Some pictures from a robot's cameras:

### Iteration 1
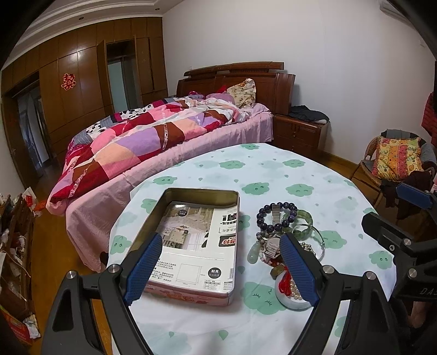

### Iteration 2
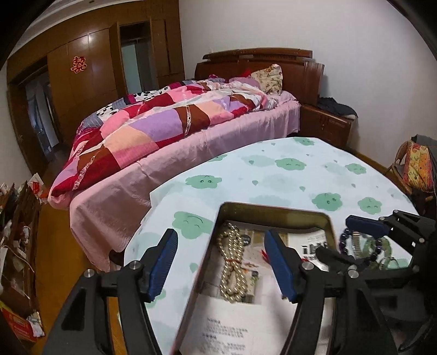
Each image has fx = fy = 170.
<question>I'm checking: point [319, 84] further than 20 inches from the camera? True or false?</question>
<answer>true</answer>
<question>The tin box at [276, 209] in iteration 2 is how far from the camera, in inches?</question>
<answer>7.9</answer>
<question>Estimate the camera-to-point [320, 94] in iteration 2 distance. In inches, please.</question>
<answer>54.2</answer>
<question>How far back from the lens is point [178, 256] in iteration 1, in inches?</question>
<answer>9.6</answer>
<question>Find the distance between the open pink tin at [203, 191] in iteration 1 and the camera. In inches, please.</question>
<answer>12.6</answer>
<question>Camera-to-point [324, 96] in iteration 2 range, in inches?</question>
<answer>53.5</answer>
